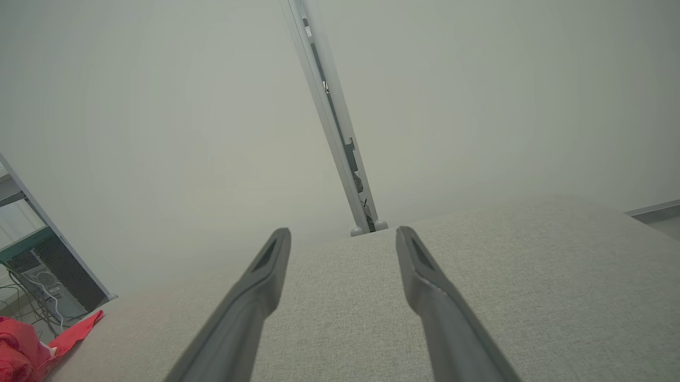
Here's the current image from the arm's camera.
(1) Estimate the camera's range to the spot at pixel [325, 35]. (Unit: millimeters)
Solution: 618 millimeters
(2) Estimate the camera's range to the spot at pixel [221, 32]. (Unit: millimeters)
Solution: 621 millimeters
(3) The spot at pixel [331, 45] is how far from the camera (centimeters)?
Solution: 62.6 centimeters
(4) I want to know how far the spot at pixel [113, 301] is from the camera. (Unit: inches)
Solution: 24.4 inches
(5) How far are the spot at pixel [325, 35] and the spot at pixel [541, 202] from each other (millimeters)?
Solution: 582 millimeters
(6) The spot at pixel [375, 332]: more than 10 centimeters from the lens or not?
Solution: Yes
